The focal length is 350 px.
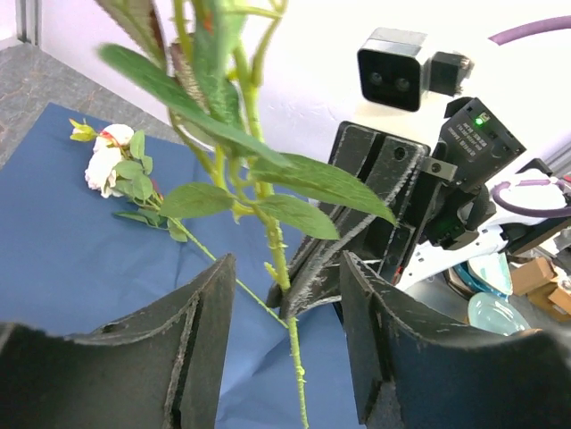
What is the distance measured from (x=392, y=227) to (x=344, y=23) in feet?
1.673

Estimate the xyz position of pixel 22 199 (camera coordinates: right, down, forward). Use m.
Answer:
(-0.378, -0.022, 0.488)

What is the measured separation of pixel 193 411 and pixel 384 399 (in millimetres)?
46

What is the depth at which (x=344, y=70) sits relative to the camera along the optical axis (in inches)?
25.51

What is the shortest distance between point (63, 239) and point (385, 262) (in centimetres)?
45.5

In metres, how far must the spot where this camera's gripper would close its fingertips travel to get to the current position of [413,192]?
0.121

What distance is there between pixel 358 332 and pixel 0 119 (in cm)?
68.2

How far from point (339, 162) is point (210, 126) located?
13.5cm

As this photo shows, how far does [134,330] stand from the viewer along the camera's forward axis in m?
0.075

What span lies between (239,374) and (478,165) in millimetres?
403

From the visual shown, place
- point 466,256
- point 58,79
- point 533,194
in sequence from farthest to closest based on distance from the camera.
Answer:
point 58,79 → point 466,256 → point 533,194

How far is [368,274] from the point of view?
11.6cm

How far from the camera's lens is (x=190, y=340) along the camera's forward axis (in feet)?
0.273

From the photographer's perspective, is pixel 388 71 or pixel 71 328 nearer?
pixel 388 71

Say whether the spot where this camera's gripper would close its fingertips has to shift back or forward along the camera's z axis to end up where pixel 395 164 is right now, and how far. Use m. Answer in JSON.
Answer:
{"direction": "forward", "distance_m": 0.056}

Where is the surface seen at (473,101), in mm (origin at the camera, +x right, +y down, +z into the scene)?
(138, -86, 262)

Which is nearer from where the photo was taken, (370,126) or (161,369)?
(161,369)

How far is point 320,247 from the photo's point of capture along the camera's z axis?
19.3 centimetres

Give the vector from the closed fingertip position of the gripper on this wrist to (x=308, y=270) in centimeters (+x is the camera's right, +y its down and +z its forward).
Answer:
(1.1, 1.1, 3.7)

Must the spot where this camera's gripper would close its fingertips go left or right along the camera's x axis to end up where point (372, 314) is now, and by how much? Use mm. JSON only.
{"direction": "right", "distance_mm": 22}

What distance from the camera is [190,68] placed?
0.316ft

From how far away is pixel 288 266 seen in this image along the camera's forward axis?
0.630 ft

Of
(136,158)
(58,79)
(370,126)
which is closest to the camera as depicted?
(370,126)

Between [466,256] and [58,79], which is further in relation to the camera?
[58,79]

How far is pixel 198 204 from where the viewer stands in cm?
13.2

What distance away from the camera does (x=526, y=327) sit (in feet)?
2.667

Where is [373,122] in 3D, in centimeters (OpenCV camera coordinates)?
(5.5, -6.1, 23.1)
